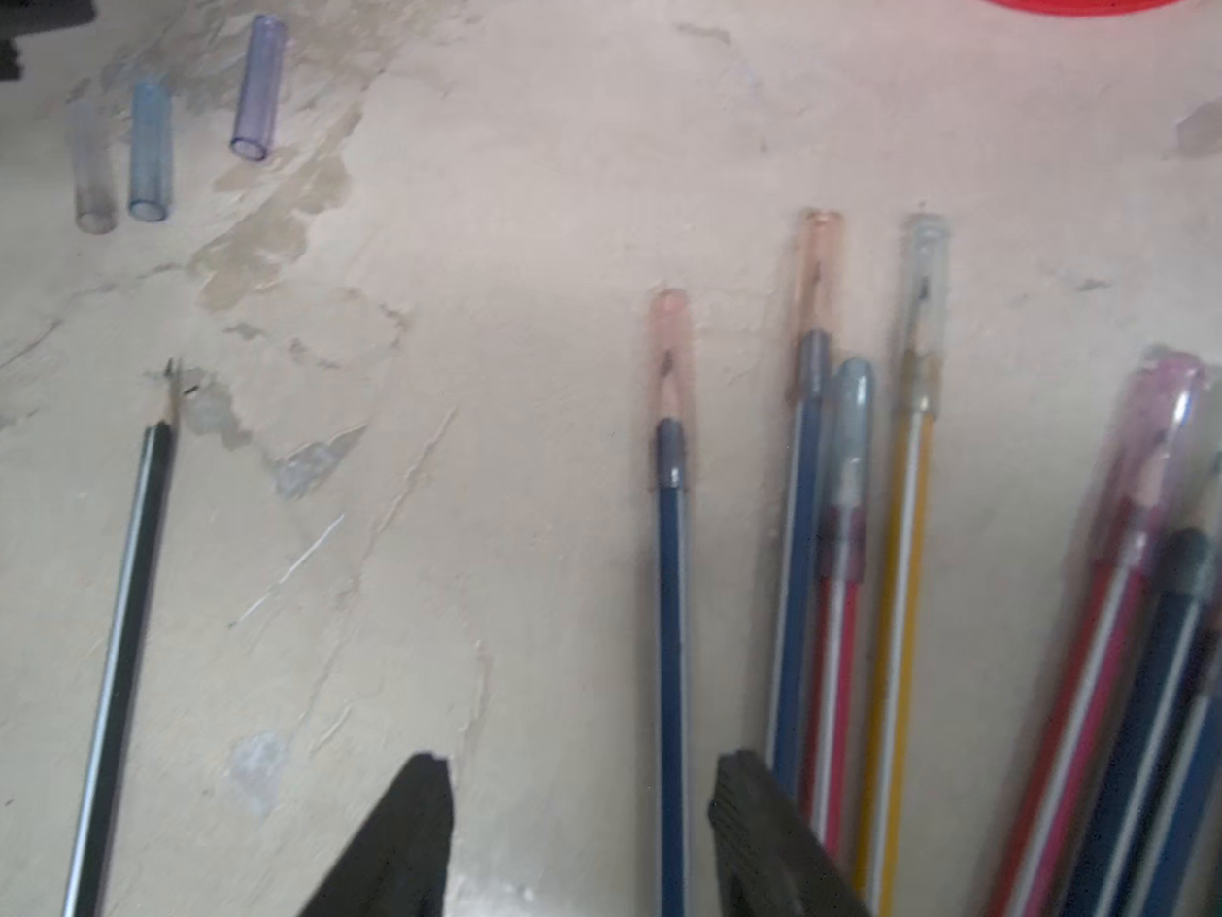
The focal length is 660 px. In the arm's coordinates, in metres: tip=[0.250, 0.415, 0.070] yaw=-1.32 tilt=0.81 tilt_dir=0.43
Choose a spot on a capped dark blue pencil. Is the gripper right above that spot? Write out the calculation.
Capped dark blue pencil: at (671, 659)
Where the gripper would land: (631, 756)
Gap right in the image ~ 0.010 m
Gap up in the image ~ 0.019 m
Image right, in the arm's axes = (cos(yaw), sin(yaw)) = (cos(-1.32), sin(-1.32)) = (0.248, -0.969)
Image up, in the arm's axes = (-sin(yaw), cos(yaw)) = (0.969, 0.248)
Move = gap right * image right + gap up * image up = 0.010 * (0.248, -0.969) + 0.019 * (0.969, 0.248) = (0.021, -0.005) m
New position = tip + move = (0.250, 0.415) + (0.021, -0.005) = (0.271, 0.410) m
Distance to move = sqrt(0.021**2 + (-0.005)**2) = 0.022 m
Lined up (within 0.02 m)? 0.022 >= 0.02, so no
